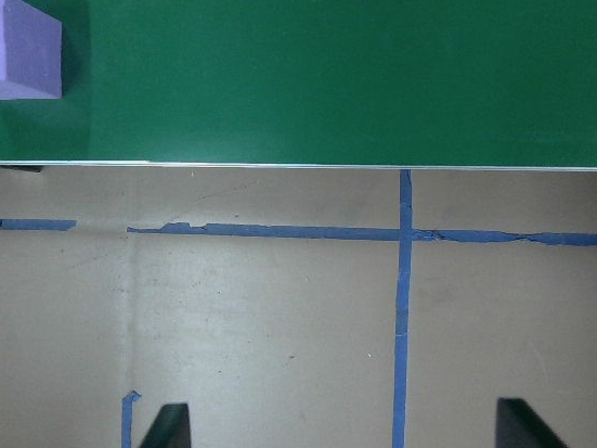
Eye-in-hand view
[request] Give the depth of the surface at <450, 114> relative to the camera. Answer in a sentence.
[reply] Seen from the camera, the surface at <450, 114> lies at a depth of 34.4 cm.
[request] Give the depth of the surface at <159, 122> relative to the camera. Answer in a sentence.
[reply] Seen from the camera, the surface at <159, 122> lies at a depth of 37.7 cm.
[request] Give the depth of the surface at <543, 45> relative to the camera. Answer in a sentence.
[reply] Seen from the camera, the surface at <543, 45> lies at a depth of 33.4 cm.
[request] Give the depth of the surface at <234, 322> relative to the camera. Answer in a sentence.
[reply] Seen from the camera, the surface at <234, 322> lies at a depth of 45.1 cm.
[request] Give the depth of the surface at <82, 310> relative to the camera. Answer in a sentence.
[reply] Seen from the camera, the surface at <82, 310> lies at a depth of 47.4 cm.
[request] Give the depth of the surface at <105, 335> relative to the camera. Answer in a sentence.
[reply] Seen from the camera, the surface at <105, 335> lies at a depth of 47.1 cm.
